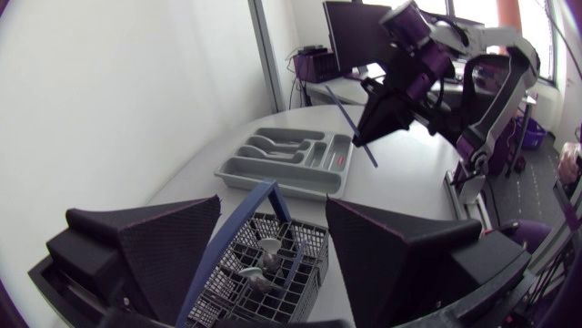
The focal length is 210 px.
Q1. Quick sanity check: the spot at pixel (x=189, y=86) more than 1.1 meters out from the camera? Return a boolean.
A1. False

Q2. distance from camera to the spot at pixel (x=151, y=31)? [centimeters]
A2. Approximately 55.3 centimeters

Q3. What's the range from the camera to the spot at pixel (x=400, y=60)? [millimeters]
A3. Approximately 211 millimeters

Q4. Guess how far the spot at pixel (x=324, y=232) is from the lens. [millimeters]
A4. Approximately 278 millimeters

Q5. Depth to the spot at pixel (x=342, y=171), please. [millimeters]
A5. Approximately 504 millimeters

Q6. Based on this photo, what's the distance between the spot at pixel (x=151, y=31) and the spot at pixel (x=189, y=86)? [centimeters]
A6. Approximately 29.4 centimeters

